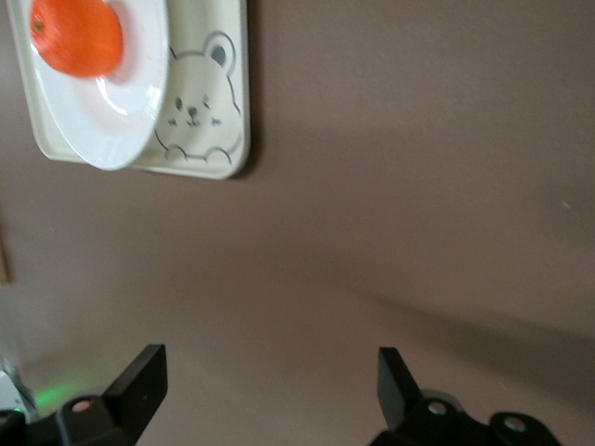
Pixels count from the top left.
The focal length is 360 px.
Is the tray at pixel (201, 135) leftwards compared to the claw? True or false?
true
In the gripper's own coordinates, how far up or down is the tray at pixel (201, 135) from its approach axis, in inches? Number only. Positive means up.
4.7
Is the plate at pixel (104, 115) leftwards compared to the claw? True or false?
true
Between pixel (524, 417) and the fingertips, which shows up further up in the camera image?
the fingertips
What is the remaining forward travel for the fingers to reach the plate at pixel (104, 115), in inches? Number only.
9.8
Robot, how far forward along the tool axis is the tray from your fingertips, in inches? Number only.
6.4
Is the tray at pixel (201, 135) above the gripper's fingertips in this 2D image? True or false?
true
